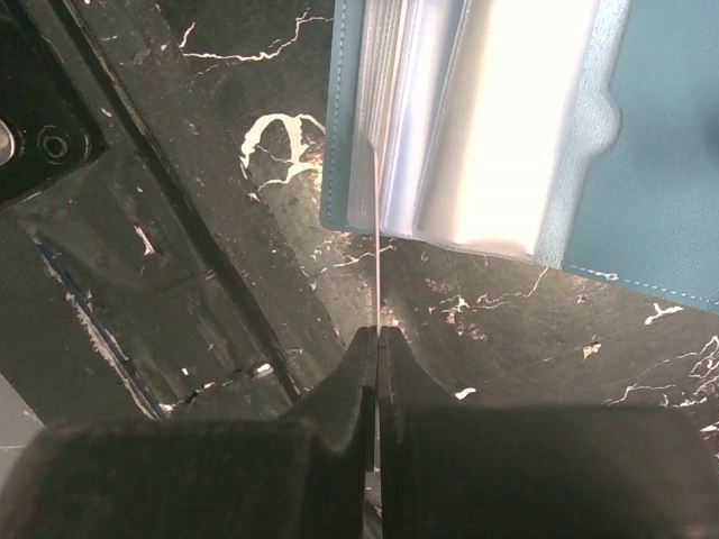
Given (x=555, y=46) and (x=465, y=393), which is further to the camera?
(x=465, y=393)

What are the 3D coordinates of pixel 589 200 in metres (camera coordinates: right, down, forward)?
(0.082, -0.025, 0.168)

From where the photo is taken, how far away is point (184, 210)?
0.689 ft

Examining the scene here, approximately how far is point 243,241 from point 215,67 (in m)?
0.069

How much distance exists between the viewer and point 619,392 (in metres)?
0.214

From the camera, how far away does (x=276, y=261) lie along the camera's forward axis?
0.211m

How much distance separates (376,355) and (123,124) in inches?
6.03

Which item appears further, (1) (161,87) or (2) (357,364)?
(1) (161,87)

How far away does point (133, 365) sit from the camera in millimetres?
233

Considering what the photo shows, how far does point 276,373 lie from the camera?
23.0cm

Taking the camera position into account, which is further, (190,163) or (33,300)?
(33,300)

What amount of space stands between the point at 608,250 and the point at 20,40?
0.229 m

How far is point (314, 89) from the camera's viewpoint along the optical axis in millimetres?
185

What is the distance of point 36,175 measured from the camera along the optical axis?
20.3 centimetres

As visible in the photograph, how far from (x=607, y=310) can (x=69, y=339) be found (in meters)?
0.241

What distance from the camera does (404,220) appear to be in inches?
6.79

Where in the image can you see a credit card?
(378, 281)

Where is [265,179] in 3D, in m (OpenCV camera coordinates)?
(-0.037, -0.036, 0.198)
